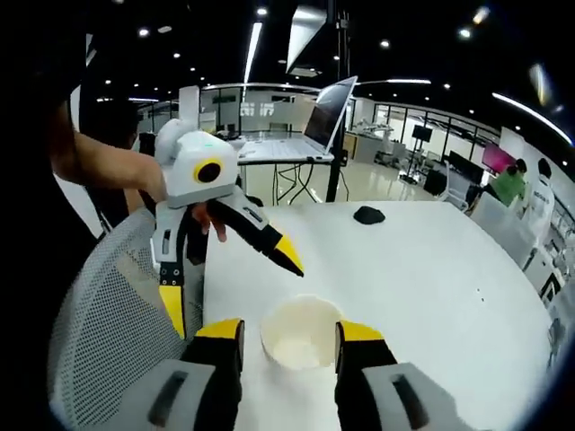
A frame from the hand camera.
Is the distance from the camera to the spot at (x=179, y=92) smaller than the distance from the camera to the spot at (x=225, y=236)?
No.

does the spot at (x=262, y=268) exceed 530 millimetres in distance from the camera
No.

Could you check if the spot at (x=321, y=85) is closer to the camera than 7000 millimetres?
Yes.

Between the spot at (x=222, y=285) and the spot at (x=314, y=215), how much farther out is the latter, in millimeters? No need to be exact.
Approximately 217 millimetres.

